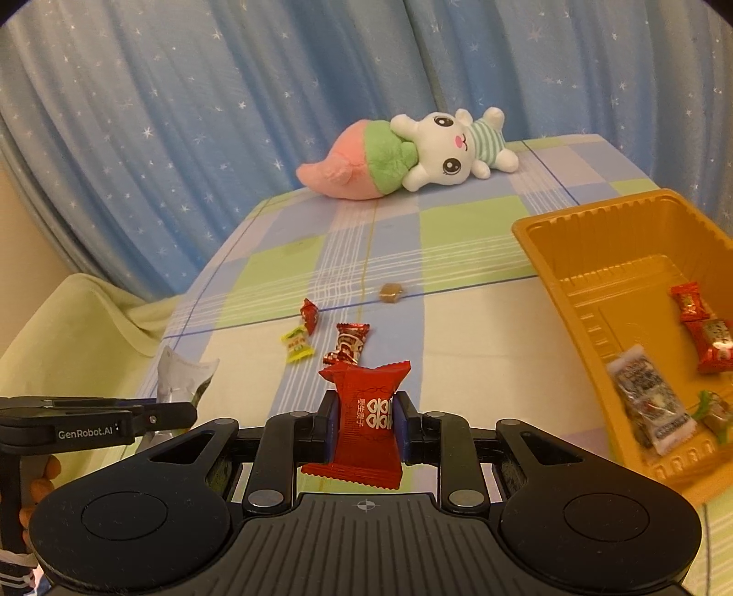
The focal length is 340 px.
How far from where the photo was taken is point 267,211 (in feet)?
2.372

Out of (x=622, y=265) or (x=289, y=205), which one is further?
(x=289, y=205)

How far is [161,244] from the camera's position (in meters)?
1.027

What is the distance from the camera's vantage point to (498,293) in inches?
12.73

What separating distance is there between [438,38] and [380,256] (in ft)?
1.580

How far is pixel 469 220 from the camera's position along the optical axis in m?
0.425

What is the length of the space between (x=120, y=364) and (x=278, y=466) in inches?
53.91

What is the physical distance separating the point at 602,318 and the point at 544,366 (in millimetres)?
77

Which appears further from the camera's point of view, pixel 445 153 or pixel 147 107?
pixel 147 107

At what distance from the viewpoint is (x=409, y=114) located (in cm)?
59.3

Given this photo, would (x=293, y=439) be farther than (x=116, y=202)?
No

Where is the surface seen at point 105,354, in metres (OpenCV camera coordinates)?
(-0.973, 0.137, 1.018)

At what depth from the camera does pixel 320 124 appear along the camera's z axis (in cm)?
69.8

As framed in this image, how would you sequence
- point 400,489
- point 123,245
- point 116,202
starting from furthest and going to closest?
point 123,245, point 116,202, point 400,489

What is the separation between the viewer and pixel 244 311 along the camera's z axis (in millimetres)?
459

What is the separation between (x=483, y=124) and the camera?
0.468 meters

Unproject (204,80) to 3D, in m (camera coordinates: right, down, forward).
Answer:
(-0.381, -0.561, 0.606)

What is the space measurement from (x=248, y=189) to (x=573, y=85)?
0.820m

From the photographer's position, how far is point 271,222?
660mm

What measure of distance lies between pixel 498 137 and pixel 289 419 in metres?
0.552

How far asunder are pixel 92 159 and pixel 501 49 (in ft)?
3.970

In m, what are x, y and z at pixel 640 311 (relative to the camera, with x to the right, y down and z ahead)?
(0.252, -0.006, 0.240)

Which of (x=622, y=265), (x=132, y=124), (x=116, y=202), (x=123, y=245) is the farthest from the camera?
(x=123, y=245)
